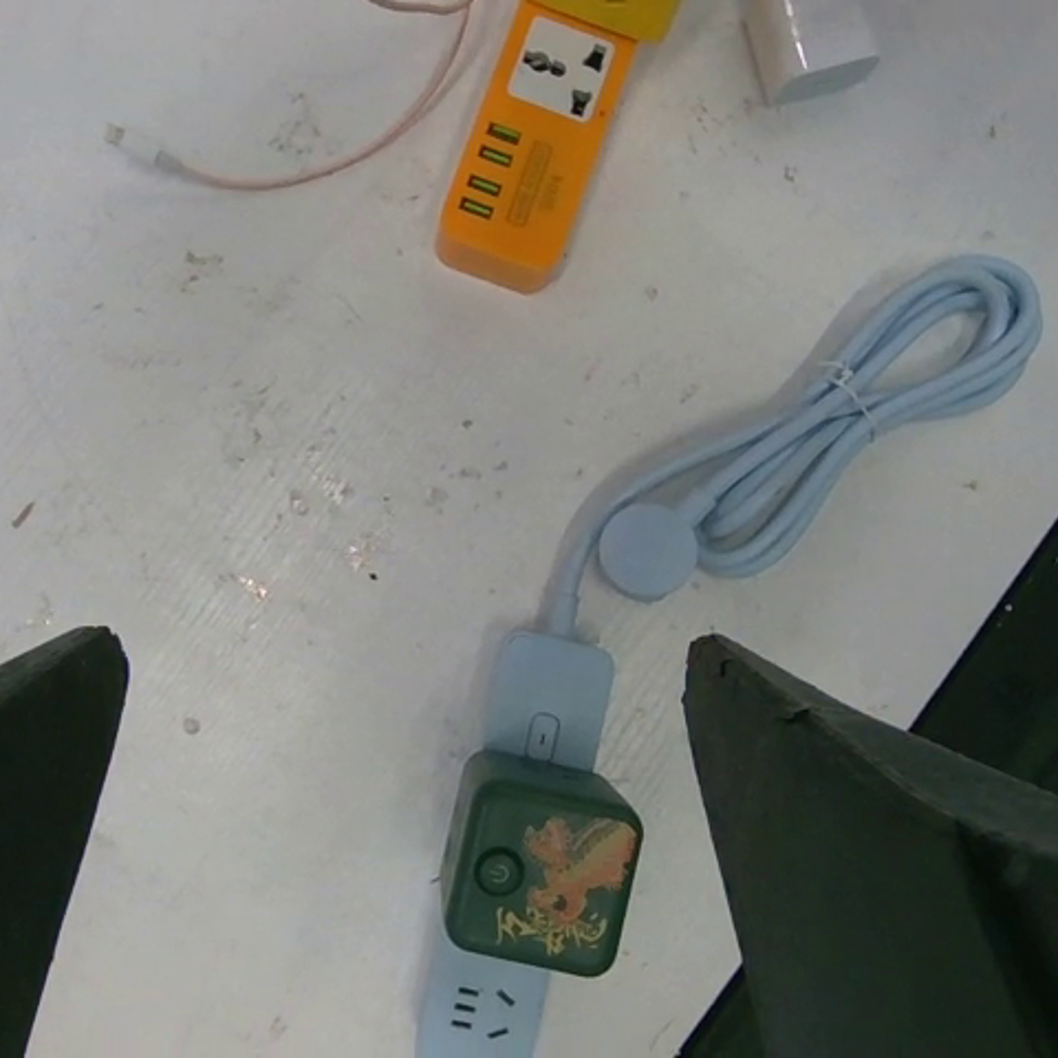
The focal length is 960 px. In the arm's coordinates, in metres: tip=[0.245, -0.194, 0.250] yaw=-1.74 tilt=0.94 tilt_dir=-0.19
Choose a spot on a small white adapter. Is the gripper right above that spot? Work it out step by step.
Small white adapter: pixel (810, 42)
Where the gripper would land: (407, 612)
Error right in the image ≈ 0.155 m
Error up in the image ≈ 0.224 m
Image right, in the arm's axes = (cos(yaw), sin(yaw)) = (cos(-1.74), sin(-1.74)) = (-0.168, -0.986)
Image up, in the arm's axes = (-sin(yaw), cos(yaw)) = (0.986, -0.168)
Move = error right × image right + error up × image up = 0.155 × (-0.168, -0.986) + 0.224 × (0.986, -0.168) = (0.195, -0.190) m
New position = tip + move = (0.245, -0.194) + (0.195, -0.190) = (0.440, -0.384) m
Length of the move = √(0.195² + (-0.190)²) = 0.272 m
Lined up (within 0.02 m)? 0.272 ≥ 0.02, so no
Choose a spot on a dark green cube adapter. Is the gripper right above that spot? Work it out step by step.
Dark green cube adapter: pixel (541, 860)
Where the gripper would land: (407, 612)
Error right in the image ≈ 0.044 m
Error up in the image ≈ -0.077 m
Image right, in the arm's axes = (cos(yaw), sin(yaw)) = (cos(-1.74), sin(-1.74)) = (-0.168, -0.986)
Image up, in the arm's axes = (-sin(yaw), cos(yaw)) = (0.986, -0.168)
Move = error right × image right + error up × image up = 0.044 × (-0.168, -0.986) + (-0.077) × (0.986, -0.168) = (-0.083, -0.030) m
New position = tip + move = (0.245, -0.194) + (-0.083, -0.030) = (0.162, -0.224) m
Length of the move = √((-0.083)² + (-0.030)²) = 0.088 m
Lined up (within 0.02 m)? 0.088 ≥ 0.02, so no
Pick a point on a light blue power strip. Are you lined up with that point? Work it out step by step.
Light blue power strip: pixel (558, 684)
Where the gripper would land: (407, 612)
Error right in the image ≈ 0.057 m
Error up in the image ≈ -0.026 m
Image right, in the arm's axes = (cos(yaw), sin(yaw)) = (cos(-1.74), sin(-1.74)) = (-0.168, -0.986)
Image up, in the arm's axes = (-sin(yaw), cos(yaw)) = (0.986, -0.168)
Move = error right × image right + error up × image up = 0.057 × (-0.168, -0.986) + (-0.026) × (0.986, -0.168) = (-0.035, -0.052) m
New position = tip + move = (0.245, -0.194) + (-0.035, -0.052) = (0.210, -0.246) m
Length of the move = √((-0.035)² + (-0.052)²) = 0.063 m
Lined up (within 0.02 m)? 0.063 ≥ 0.02, so no
